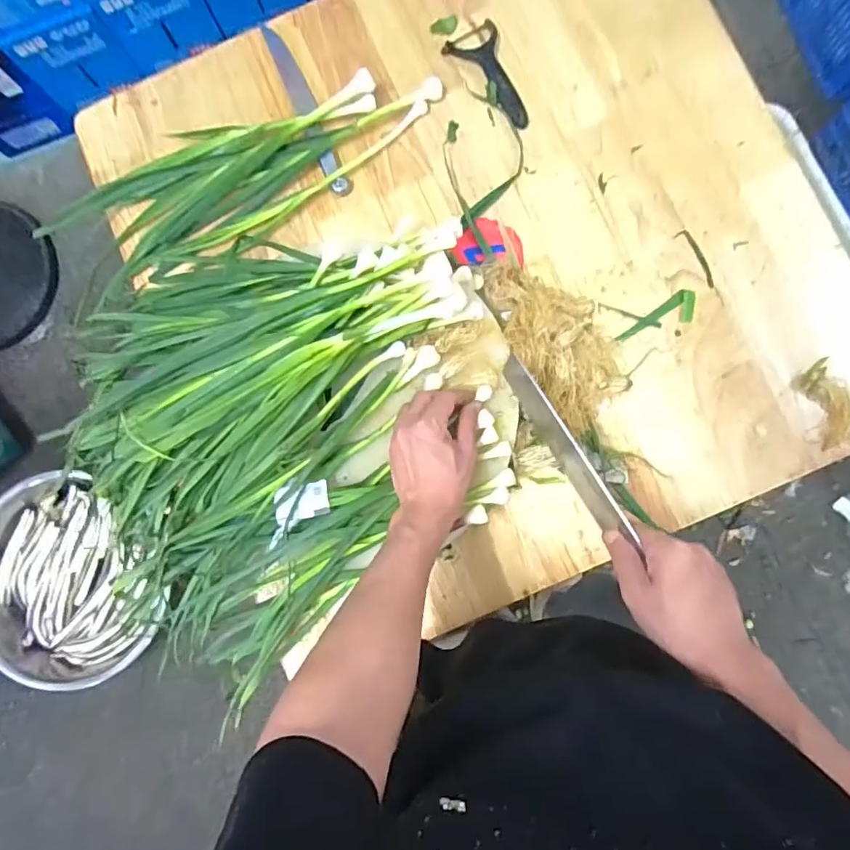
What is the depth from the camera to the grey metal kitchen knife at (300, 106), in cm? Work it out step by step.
Edge pixels: (268, 26), (346, 195)
Real size across the view ~ 23.0 cm
Size in pixels = sqrt((346 - 268)**2 + (195 - 26)**2) = 186 px
Focal length ~ 540 px
Depth = focal length * real size / size in pixels = 540 * 23.0 / 186 = 66.8 cm
